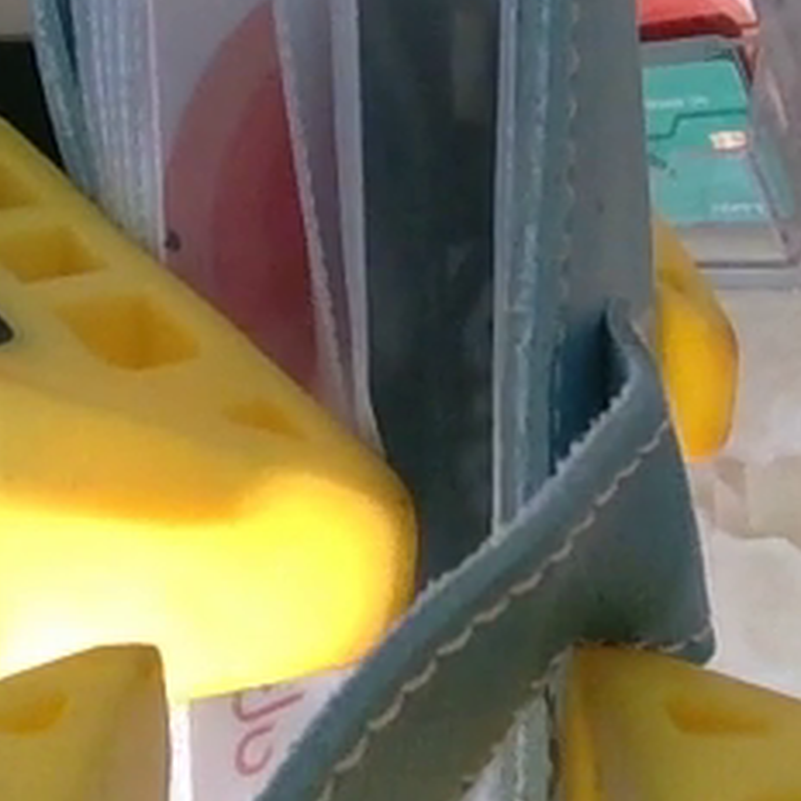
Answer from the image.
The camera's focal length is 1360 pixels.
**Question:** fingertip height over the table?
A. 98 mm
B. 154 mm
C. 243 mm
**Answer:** C

